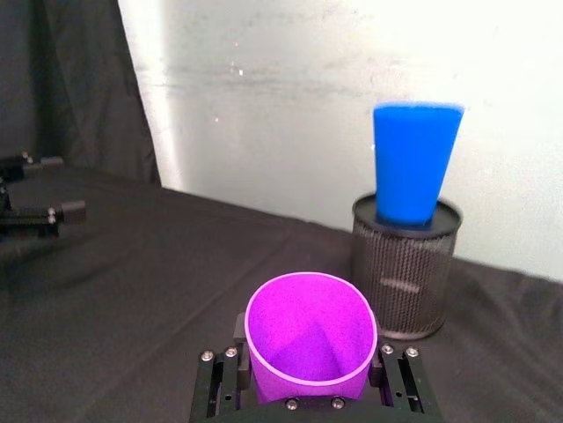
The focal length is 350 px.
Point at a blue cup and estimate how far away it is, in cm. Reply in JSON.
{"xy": [415, 132], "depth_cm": 23.1}
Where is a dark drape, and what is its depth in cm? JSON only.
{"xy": [71, 105], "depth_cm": 77.7}
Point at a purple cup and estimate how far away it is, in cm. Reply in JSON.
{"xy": [310, 323], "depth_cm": 16.5}
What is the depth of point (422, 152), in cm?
23.7
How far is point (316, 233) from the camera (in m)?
0.449
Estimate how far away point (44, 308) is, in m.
0.329
